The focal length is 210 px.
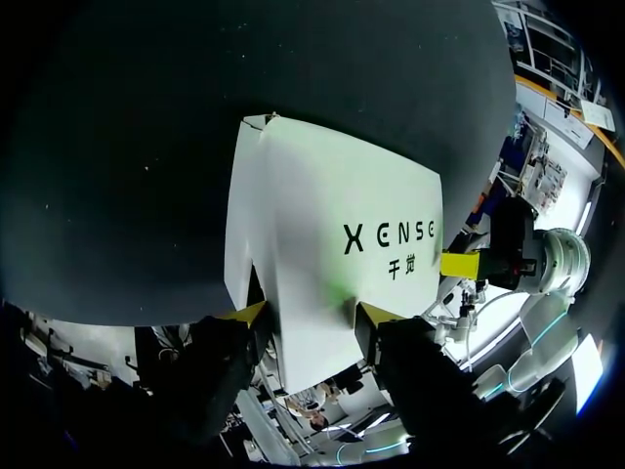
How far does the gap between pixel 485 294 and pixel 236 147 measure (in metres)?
2.31

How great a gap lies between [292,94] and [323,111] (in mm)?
28

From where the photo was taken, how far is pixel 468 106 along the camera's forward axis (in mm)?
204

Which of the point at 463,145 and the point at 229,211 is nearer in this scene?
the point at 229,211

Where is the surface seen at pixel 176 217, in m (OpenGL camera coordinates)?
(-0.095, 0.008, -0.120)

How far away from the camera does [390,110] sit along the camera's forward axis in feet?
0.50

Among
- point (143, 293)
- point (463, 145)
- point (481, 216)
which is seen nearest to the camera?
point (143, 293)

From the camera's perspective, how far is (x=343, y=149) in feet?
0.32

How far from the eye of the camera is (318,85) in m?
0.12

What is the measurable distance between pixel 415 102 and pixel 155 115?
21.8 centimetres

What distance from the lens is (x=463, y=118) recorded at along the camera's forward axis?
8.48 inches

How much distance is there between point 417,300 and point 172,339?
113.8cm

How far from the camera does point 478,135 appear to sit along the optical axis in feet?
0.88

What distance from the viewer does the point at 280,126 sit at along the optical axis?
0.08 m

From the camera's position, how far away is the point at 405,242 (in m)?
0.14

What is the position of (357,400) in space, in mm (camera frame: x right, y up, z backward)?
(1156, -4513, -3976)

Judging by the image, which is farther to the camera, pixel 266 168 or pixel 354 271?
pixel 354 271

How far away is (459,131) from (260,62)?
29.1 centimetres

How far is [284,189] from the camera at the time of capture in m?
0.08

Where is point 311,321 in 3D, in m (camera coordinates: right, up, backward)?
(-0.002, -0.046, -0.096)

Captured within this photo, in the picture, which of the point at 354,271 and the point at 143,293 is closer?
the point at 354,271

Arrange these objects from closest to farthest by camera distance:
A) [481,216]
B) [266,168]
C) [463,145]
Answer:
[266,168], [463,145], [481,216]

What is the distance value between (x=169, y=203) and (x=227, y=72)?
3.55 inches
